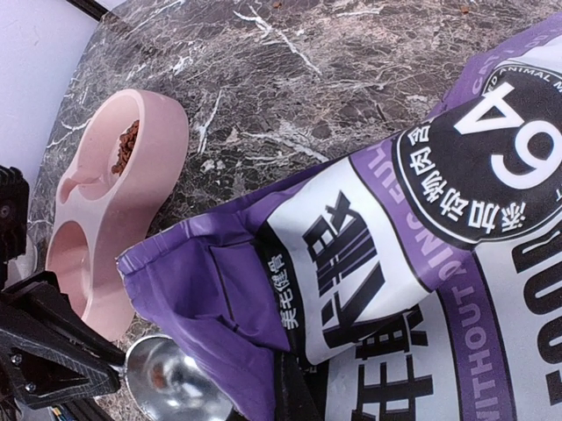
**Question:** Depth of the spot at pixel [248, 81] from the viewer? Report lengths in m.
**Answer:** ~0.275 m

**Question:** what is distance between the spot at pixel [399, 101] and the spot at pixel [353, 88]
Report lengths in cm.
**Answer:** ~4.0 cm

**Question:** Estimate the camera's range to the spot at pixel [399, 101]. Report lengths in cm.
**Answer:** ~20.6 cm

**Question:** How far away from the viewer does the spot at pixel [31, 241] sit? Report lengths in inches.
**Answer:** ~17.1 in

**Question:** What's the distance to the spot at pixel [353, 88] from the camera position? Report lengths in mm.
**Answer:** ~225 mm

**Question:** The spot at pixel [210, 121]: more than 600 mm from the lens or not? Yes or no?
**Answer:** no

